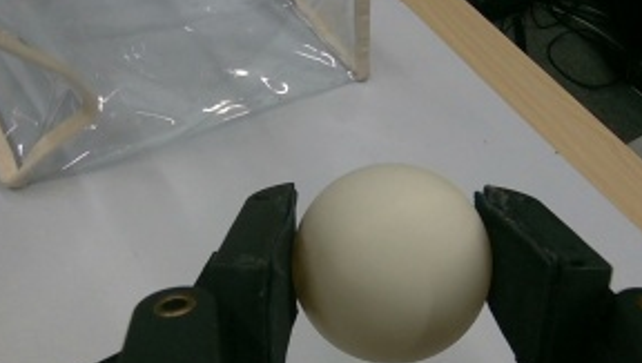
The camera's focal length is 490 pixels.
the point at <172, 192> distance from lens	289 mm
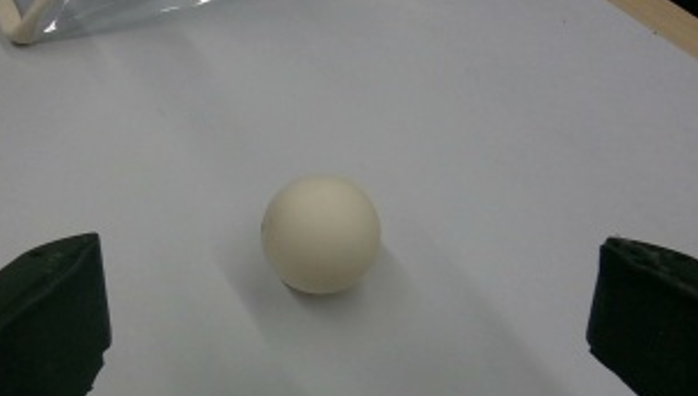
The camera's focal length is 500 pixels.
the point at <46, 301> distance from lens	64 mm
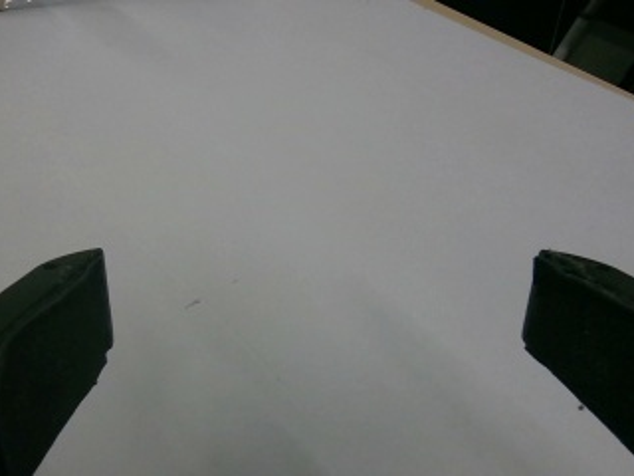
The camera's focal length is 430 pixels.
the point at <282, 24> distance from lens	334 mm
